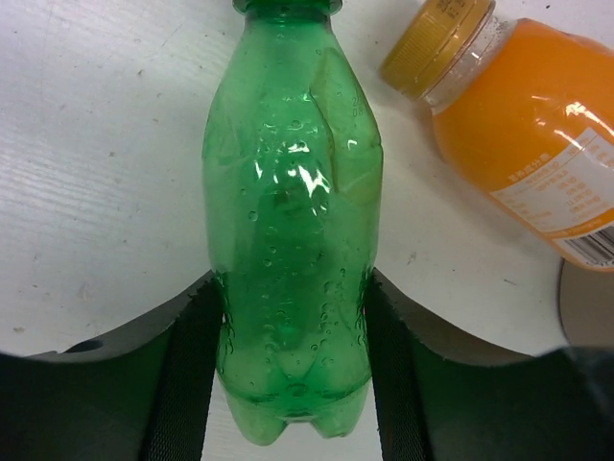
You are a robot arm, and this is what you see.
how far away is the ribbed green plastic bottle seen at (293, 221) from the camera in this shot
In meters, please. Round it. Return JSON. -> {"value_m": 0.11}
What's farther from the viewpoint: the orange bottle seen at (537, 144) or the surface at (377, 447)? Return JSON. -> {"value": "surface at (377, 447)"}
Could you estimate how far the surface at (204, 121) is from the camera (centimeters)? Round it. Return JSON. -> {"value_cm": 14}
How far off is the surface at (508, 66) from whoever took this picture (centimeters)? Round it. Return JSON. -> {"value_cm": 12}
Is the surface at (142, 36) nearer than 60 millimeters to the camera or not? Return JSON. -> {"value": false}
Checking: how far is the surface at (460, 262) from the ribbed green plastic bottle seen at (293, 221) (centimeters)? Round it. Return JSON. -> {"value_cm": 11}
